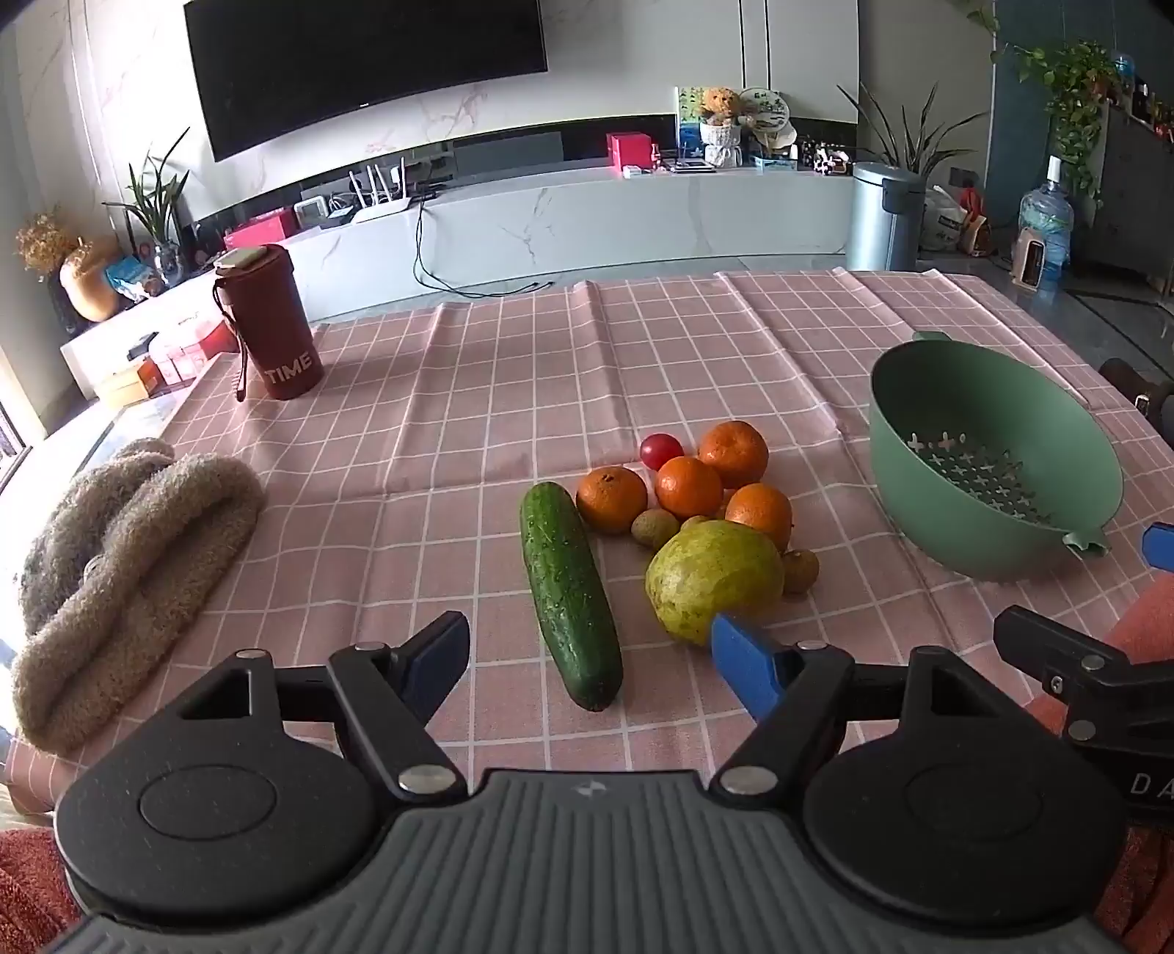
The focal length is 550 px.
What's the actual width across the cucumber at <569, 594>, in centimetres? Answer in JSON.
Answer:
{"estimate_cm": 3.6}
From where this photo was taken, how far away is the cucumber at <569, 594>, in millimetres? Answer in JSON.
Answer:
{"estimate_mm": 268}
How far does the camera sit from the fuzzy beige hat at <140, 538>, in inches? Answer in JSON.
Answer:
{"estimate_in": 11.0}
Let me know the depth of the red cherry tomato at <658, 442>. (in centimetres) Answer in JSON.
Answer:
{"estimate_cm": 36.8}
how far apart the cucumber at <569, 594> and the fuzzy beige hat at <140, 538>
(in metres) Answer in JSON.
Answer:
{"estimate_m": 0.297}
